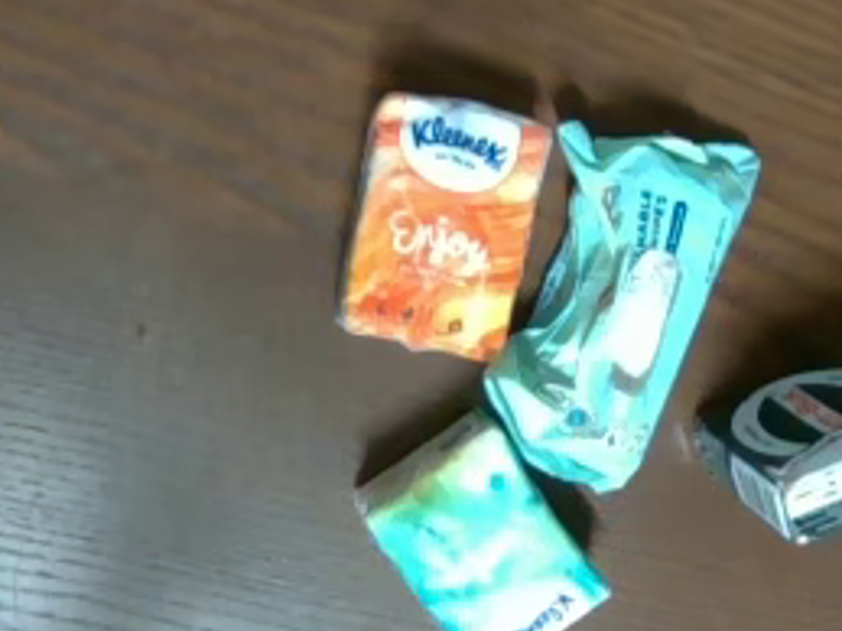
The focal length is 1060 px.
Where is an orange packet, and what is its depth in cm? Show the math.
Pixel: (460, 154)
Endpoints: (415, 345), (468, 101)
Size in the image = sqrt((468 - 415)^2 + (345 - 101)^2) = 250 px
Physical size ≈ 7.5 cm
Distance from the camera = focal length * physical size / size in the image = 1060 * 7.5 / 250 = 31.8 cm
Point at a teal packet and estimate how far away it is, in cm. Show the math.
Pixel: (583, 375)
Endpoints: (562, 477), (663, 137)
Size in the image = sqrt((663 - 562)^2 + (477 - 137)^2) = 355 px
Physical size ≈ 11.1 cm
Distance from the camera = focal length * physical size / size in the image = 1060 * 11.1 / 355 = 33.1 cm
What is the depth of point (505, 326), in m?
0.327
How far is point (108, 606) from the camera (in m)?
0.349
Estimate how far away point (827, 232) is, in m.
0.373
